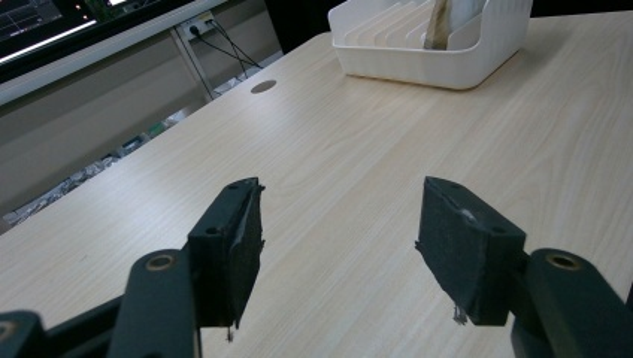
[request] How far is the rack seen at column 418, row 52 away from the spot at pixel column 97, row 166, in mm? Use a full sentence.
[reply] The rack seen at column 418, row 52 and the spot at pixel column 97, row 166 are 1451 mm apart.
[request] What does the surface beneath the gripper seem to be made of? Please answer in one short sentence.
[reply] It seems to be made of pale wood or a wood-effect laminate.
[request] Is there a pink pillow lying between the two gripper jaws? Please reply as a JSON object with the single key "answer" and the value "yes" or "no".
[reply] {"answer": "no"}
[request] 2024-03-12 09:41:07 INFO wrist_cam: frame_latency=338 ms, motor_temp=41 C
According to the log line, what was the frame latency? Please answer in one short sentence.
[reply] The frame latency was 338 ms.
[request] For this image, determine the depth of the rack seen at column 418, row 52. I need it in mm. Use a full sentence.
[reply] From where the picture was taken, the rack seen at column 418, row 52 is about 369 mm away.
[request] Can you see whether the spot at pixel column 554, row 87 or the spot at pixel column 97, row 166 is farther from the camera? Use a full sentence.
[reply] Between the spot at pixel column 554, row 87 and the spot at pixel column 97, row 166, the greater distance from the camera belongs to the spot at pixel column 97, row 166.
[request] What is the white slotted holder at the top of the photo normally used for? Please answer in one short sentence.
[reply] It is normally used to hold items such as plates or dishes upright.
